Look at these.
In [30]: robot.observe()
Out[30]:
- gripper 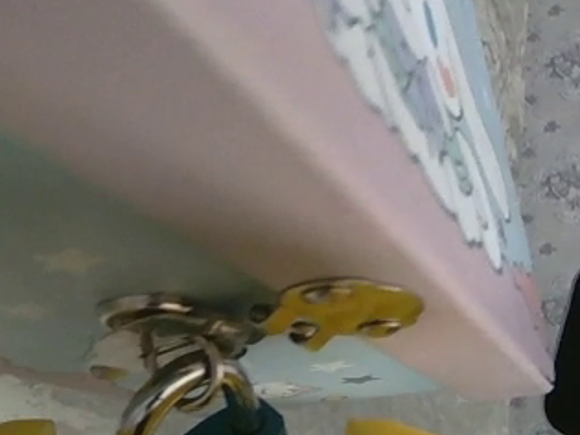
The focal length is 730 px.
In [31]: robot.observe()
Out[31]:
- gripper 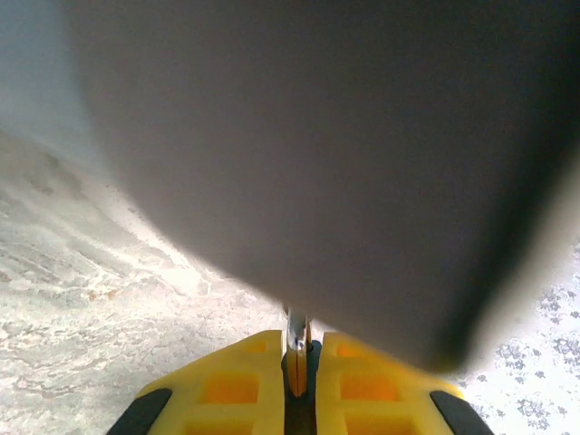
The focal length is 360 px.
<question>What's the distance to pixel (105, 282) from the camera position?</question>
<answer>12.6cm</answer>
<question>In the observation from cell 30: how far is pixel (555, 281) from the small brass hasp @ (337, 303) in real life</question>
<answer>65.7cm</answer>
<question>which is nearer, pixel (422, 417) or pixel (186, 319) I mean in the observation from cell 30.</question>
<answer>pixel (186, 319)</answer>
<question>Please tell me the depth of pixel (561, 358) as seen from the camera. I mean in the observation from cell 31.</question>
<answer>60.1cm</answer>
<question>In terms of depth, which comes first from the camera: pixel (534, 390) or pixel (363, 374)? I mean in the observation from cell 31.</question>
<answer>pixel (363, 374)</answer>
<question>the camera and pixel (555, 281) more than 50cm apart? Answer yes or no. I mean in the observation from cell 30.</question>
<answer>yes</answer>
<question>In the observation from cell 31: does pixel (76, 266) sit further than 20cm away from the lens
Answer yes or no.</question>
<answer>no</answer>
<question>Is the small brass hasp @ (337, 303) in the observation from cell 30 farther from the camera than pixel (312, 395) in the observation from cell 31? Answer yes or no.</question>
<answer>yes</answer>
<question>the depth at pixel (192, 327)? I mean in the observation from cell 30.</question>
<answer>8.8cm</answer>
